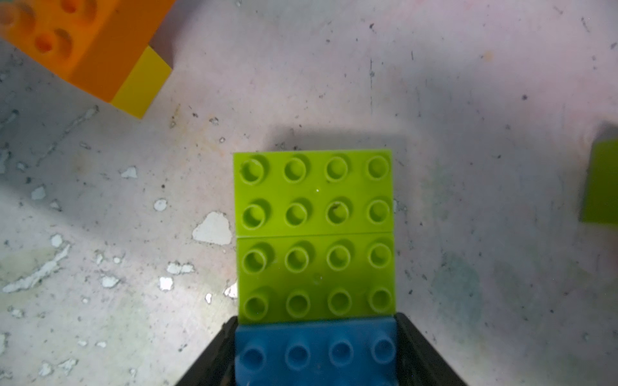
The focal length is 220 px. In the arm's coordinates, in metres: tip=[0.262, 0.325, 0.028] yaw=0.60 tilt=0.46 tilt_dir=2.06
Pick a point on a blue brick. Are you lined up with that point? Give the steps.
Blue brick: pixel (267, 366)
Spot straight below the gripper: (313, 323)
Error right in the image ≈ -0.017 m
Error up in the image ≈ -0.003 m
Image right, in the arm's axes = (cos(yaw), sin(yaw)) = (cos(0.60), sin(0.60)) = (0.825, 0.565)
Image up, in the arm's axes = (-sin(yaw), cos(yaw)) = (-0.565, 0.825)
Move = error right × image right + error up × image up = -0.017 × (0.825, 0.565) + (-0.003) × (-0.565, 0.825) = (-0.012, -0.012) m
New position = tip + move = (0.262, 0.325) + (-0.012, -0.012) = (0.250, 0.313) m
Distance to move = √((-0.012)² + (-0.012)²) = 0.017 m
Lined up (within 0.02 m)? 0.017 < 0.02, so yes
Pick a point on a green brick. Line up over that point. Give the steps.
Green brick: pixel (299, 271)
Spot straight below the gripper: (313, 323)
Error right in the image ≈ -0.006 m
Error up in the image ≈ 0.028 m
Image right, in the arm's axes = (cos(yaw), sin(yaw)) = (cos(0.60), sin(0.60)) = (0.825, 0.565)
Image up, in the arm's axes = (-sin(yaw), cos(yaw)) = (-0.565, 0.825)
Move = error right × image right + error up × image up = -0.006 × (0.825, 0.565) + 0.028 × (-0.565, 0.825) = (-0.021, 0.020) m
New position = tip + move = (0.262, 0.325) + (-0.021, 0.020) = (0.241, 0.345) m
Distance to move = √((-0.021)² + 0.020²) = 0.029 m
Already lined up (within 0.02 m)? 0.029 ≥ 0.02, so no
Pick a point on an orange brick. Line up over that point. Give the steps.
Orange brick: pixel (87, 38)
Spot straight below the gripper: (313, 323)
Error right in the image ≈ -0.078 m
Error up in the image ≈ 0.101 m
Image right, in the arm's axes = (cos(yaw), sin(yaw)) = (cos(0.60), sin(0.60)) = (0.825, 0.565)
Image up, in the arm's axes = (-sin(yaw), cos(yaw)) = (-0.565, 0.825)
Move = error right × image right + error up × image up = -0.078 × (0.825, 0.565) + 0.101 × (-0.565, 0.825) = (-0.121, 0.039) m
New position = tip + move = (0.262, 0.325) + (-0.121, 0.039) = (0.141, 0.364) m
Distance to move = √((-0.121)² + 0.039²) = 0.127 m
Already lined up (within 0.02 m)? 0.127 ≥ 0.02, so no
